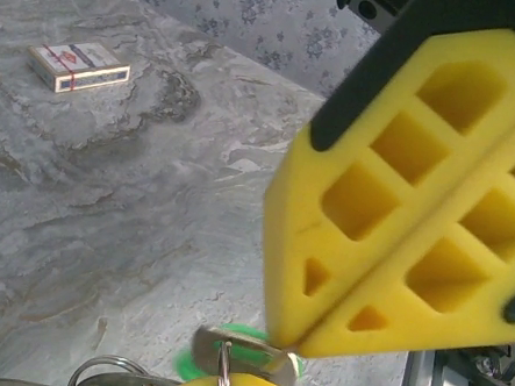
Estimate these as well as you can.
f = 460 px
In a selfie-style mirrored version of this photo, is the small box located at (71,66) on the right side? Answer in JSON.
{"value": "yes"}

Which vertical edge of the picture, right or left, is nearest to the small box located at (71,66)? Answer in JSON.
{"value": "left"}

